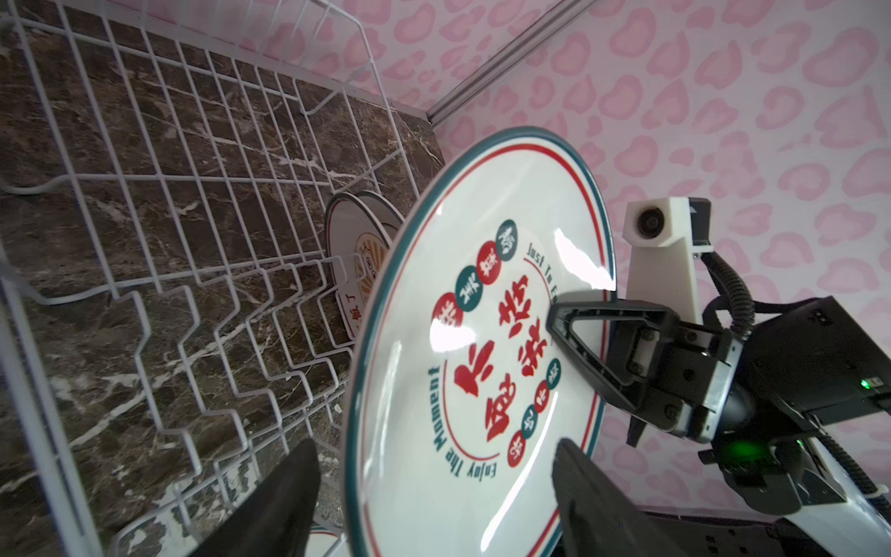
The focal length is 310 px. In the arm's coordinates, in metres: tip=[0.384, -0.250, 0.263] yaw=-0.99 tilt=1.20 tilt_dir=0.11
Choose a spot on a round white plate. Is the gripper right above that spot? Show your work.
Round white plate: at (382, 207)
Spot straight below the gripper: (398, 459)
Error right in the picture ~ 0.051 m (measured parallel to the ground, though from here the point appears left of the landing spot)
Error up in the picture ~ 0.181 m
Picture right, in the arm's axes = (cos(yaw), sin(yaw)) = (cos(-0.99), sin(-0.99)) = (0.549, -0.836)
Picture up, in the arm's axes = (-sin(yaw), cos(yaw)) = (0.836, 0.549)
Move = error right * picture right + error up * picture up = 0.051 * (0.549, -0.836) + 0.181 * (0.836, 0.549) = (0.179, 0.057) m
New position = tip + move = (0.384, -0.250) + (0.179, 0.057) = (0.563, -0.193) m
Length of the move = sqrt(0.179**2 + 0.057**2) = 0.188 m
Lined up (within 0.02 m)? 0.188 >= 0.02, so no
